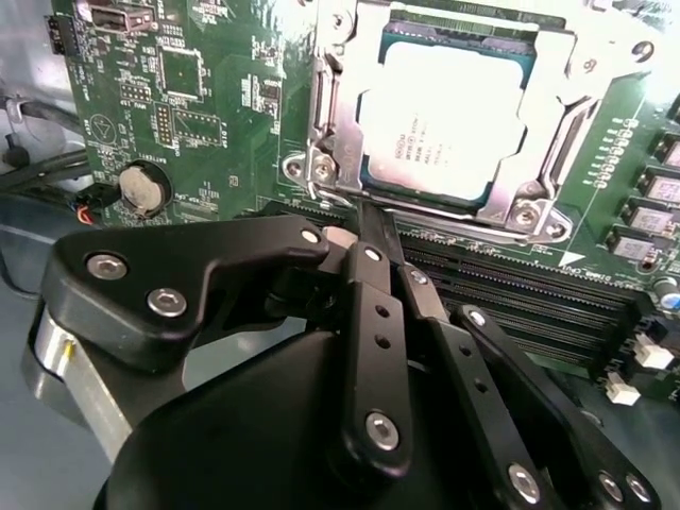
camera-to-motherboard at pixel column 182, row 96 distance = 6.1 in
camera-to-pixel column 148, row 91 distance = 6.2 in
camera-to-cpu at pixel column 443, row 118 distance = 5.0 in
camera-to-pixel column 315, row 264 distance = 4.3 in
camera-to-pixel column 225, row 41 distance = 5.5 in
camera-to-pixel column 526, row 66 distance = 4.5 in
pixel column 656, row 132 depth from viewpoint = 4.7 in
